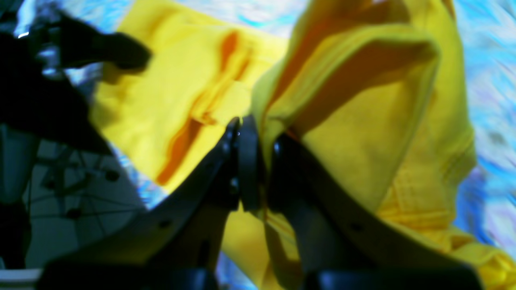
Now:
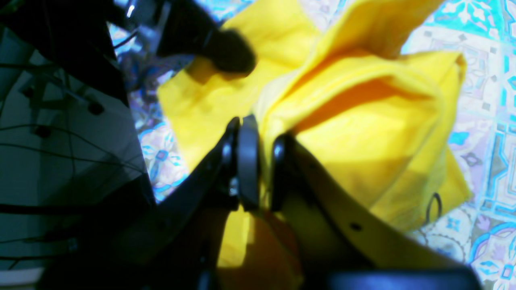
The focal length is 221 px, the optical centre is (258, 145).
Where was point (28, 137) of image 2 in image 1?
[62, 224]
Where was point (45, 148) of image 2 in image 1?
[79, 228]
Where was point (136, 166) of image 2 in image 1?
hidden
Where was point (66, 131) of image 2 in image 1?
[92, 206]
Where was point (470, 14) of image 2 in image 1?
out of view
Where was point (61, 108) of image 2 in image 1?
[83, 187]
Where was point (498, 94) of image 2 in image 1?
out of view
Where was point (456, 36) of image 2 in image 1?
out of view
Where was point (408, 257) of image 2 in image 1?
on the gripper
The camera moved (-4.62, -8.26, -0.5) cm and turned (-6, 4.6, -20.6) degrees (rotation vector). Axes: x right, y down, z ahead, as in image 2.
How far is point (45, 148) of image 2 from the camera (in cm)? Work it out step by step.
In image 1: (79, 228)
Lens distortion: small
Corrected for the turn = (79, 228) rotated by (6, -4.6, 20.6) degrees = (36, 134)
Shift in y = 134 − 148 = -14 px
Pixels from centre = 134 − 145 = -11 px
Depth = (focal length × move down − pixels from centre × move ahead) / shift = (221 × (-8.26) − (-11) × (-0.5)) / (-14) = (-1825.46 − 5.5) / (-14) = -1830.96 / (-14) = 130.8 cm
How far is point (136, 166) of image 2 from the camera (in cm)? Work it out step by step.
In image 1: hidden, so can't triangulate
Estimated depth ≈ 116.5 cm
